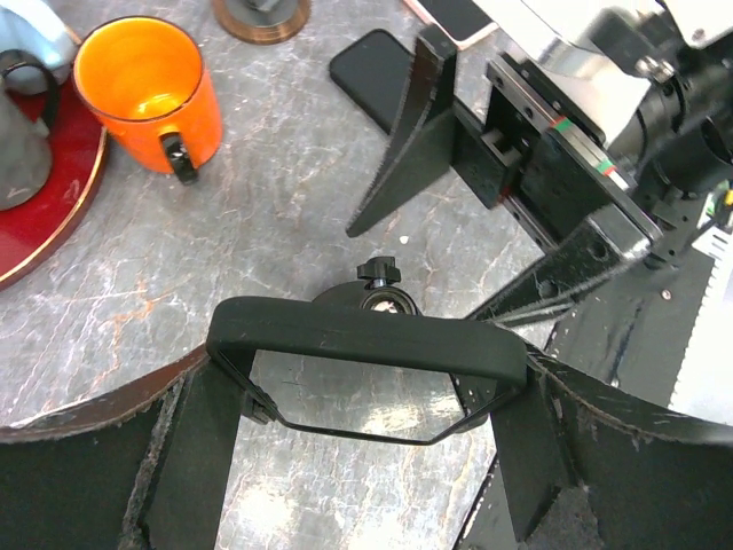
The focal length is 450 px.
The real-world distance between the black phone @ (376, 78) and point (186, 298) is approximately 26.1 centimeters.
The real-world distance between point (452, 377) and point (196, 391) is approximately 5.9 centimeters.
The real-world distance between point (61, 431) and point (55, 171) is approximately 38.5 centimeters.
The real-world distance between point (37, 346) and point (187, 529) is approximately 32.3 centimeters.
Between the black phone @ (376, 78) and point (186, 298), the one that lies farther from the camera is the black phone @ (376, 78).
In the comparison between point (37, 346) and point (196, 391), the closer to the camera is point (196, 391).
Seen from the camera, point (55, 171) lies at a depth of 36.5 centimeters.
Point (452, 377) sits 10.9 centimeters from the camera.
